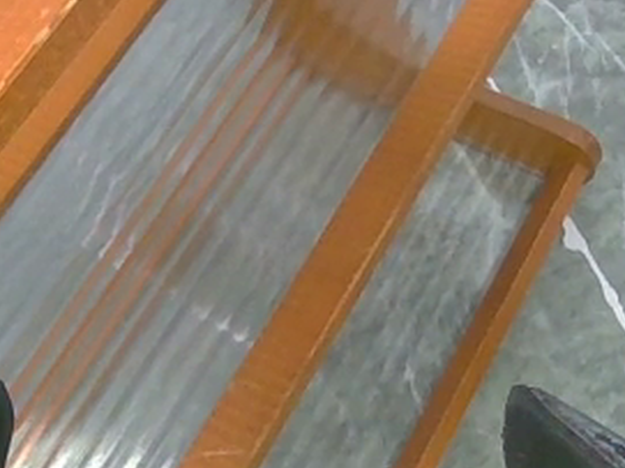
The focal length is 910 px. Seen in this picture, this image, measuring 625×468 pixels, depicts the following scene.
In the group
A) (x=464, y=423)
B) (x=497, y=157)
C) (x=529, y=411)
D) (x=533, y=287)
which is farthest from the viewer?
(x=497, y=157)

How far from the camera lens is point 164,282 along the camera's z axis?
316mm

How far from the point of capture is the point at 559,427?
4.96 inches

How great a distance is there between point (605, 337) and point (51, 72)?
33.8cm

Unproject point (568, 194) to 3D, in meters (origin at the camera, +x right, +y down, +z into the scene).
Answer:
(0.124, -0.018, 0.444)

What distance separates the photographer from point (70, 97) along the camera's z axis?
1.079ft

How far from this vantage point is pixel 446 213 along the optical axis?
0.475 meters

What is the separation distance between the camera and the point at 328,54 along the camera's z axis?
1.151ft

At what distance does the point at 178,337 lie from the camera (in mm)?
303

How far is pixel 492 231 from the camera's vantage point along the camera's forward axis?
0.468 m

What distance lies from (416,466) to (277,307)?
13.7 cm

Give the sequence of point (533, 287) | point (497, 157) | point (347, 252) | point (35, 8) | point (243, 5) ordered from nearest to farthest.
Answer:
point (35, 8), point (347, 252), point (243, 5), point (533, 287), point (497, 157)

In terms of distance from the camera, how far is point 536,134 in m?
0.456

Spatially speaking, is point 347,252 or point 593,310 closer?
point 347,252

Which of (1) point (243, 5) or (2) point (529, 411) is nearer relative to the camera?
(2) point (529, 411)

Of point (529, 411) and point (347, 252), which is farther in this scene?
point (347, 252)

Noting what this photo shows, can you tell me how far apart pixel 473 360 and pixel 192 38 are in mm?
186

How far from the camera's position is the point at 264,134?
341 millimetres

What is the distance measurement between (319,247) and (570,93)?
265mm

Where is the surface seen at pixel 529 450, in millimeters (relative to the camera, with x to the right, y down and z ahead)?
(33, 33, 137)

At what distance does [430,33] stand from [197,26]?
89 mm

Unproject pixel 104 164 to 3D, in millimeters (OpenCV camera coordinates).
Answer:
(-76, -25, 330)

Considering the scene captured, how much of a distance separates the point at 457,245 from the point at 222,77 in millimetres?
171
